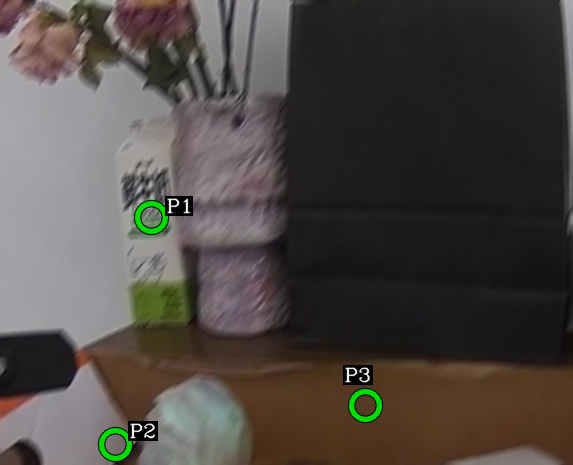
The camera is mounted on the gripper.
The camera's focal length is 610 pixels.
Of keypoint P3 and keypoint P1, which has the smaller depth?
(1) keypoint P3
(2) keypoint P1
1
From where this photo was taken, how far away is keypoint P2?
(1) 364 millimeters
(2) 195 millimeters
1
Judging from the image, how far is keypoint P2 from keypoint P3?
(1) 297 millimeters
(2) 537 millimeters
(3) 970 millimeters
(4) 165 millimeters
4
